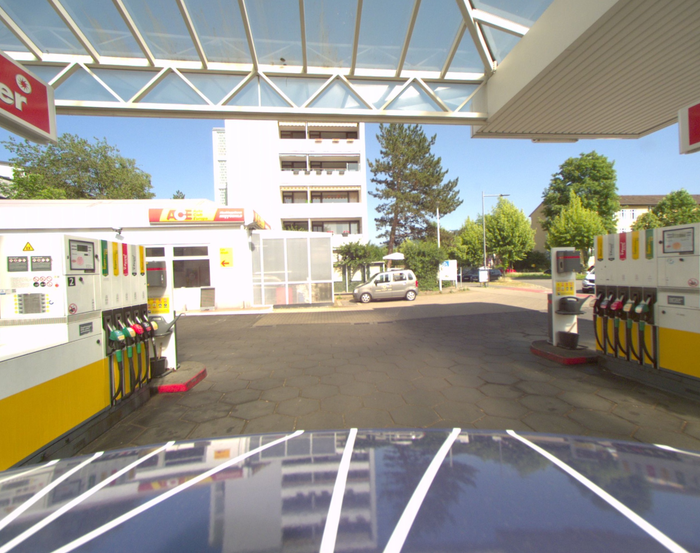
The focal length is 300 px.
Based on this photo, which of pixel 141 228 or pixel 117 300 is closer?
pixel 117 300

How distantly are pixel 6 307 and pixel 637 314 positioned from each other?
21.4 feet

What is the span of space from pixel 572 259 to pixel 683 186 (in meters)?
65.6

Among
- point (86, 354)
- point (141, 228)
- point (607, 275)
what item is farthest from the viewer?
point (141, 228)

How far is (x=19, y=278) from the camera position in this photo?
2.52 m

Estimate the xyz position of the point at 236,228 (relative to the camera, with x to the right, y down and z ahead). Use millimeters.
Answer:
(-4822, -2014, 13045)

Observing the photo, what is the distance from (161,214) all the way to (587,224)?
34555mm

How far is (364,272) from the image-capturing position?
18837 mm

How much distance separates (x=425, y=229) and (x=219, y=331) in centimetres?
2591

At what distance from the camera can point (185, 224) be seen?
41.3 feet

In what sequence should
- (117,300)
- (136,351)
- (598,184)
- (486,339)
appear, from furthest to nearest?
(598,184), (486,339), (136,351), (117,300)

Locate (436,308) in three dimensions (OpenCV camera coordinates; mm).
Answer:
(3660, 1340, 12816)

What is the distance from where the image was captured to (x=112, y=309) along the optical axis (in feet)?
10.8

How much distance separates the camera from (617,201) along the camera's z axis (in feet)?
165

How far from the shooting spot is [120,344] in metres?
3.34

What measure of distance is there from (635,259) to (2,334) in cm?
659

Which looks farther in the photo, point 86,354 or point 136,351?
point 136,351

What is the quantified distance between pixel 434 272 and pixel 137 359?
677 inches

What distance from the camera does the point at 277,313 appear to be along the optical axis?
41.7ft

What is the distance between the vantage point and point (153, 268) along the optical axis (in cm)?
448

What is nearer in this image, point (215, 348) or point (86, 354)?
point (86, 354)

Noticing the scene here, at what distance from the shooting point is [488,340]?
713cm

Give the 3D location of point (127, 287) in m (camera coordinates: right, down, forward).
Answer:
(-2.59, 0.13, 3.58)
